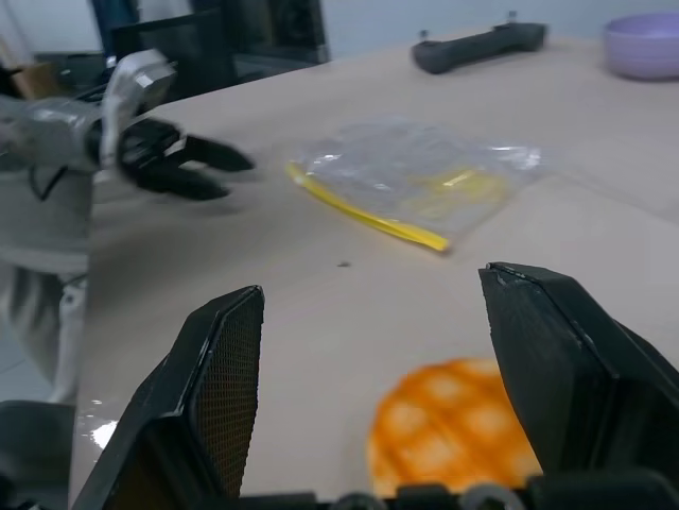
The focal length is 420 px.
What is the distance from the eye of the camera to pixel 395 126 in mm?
459

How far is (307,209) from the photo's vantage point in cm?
35.3

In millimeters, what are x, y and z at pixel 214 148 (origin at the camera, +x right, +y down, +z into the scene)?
(-114, -101, 399)

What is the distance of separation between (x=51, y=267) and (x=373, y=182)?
81.5 cm

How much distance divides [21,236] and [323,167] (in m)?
0.767

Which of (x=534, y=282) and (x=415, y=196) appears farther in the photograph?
(x=415, y=196)

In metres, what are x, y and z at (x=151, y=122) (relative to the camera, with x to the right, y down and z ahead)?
(-0.170, -0.122, 0.387)

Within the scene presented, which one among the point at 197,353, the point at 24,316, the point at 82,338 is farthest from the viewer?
the point at 24,316

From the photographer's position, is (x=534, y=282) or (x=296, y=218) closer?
(x=534, y=282)

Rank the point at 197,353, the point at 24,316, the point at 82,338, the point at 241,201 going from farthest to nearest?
the point at 24,316
the point at 241,201
the point at 82,338
the point at 197,353

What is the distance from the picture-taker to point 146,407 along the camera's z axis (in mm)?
61

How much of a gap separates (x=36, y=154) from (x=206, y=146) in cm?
16.2

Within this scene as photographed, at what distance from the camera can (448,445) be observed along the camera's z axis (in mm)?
152

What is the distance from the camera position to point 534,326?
0.073m

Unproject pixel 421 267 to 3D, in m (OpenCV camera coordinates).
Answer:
(0.058, 0.008, 0.277)

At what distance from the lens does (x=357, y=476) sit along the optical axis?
17.5 centimetres

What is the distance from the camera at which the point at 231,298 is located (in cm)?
8.7

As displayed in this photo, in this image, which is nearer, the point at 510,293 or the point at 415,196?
the point at 510,293

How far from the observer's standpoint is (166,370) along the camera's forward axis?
0.215 feet

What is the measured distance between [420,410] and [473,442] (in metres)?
0.023

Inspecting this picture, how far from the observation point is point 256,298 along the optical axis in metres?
0.096

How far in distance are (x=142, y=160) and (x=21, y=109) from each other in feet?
0.429
